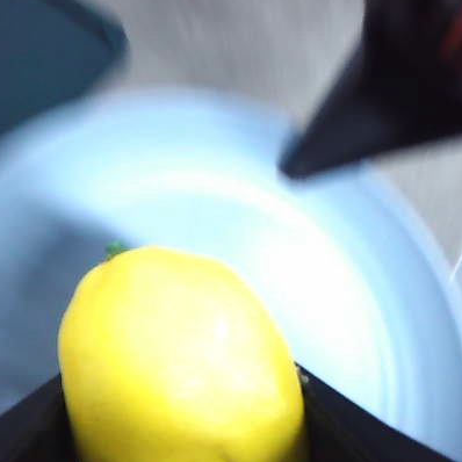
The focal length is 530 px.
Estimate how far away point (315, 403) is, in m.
0.108
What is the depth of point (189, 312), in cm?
9.9
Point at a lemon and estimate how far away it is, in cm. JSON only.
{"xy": [182, 394], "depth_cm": 9.4}
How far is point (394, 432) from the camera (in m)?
0.094
